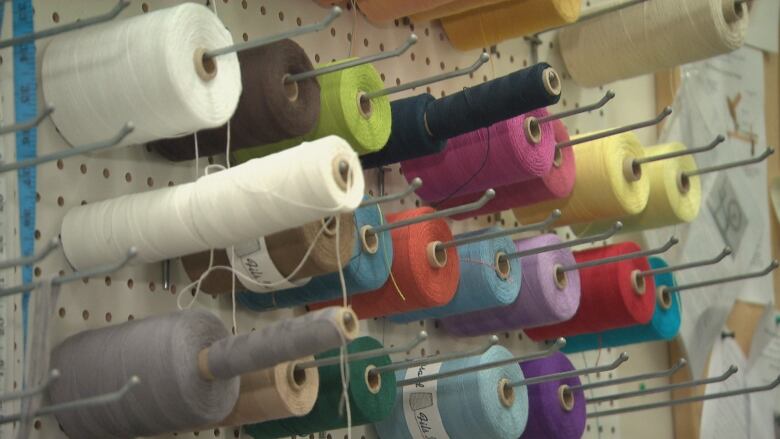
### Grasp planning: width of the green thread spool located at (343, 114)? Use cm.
9 centimeters

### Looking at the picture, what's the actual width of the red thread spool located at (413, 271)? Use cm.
10 centimeters

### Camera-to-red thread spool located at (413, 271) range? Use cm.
191 centimeters

